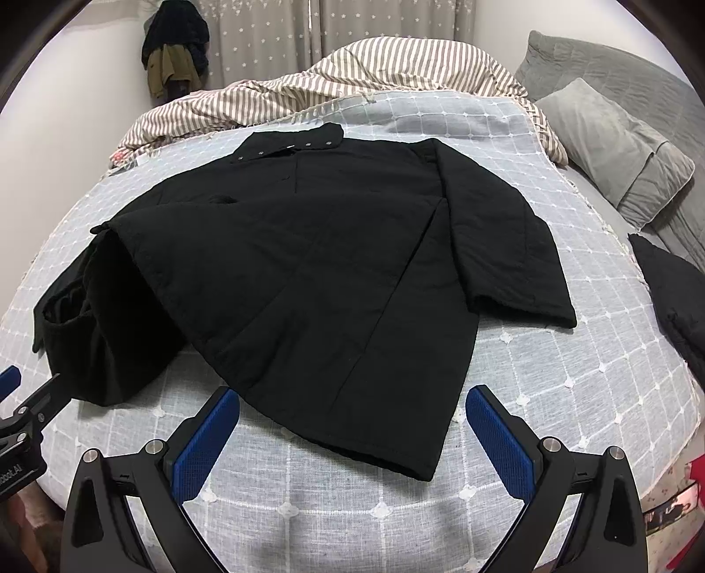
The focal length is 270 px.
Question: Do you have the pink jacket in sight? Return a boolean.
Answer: False

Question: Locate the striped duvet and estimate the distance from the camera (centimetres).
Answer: (353, 75), 63.7 centimetres

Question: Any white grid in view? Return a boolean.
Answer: True

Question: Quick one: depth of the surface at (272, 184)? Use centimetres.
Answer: About 42.0 centimetres

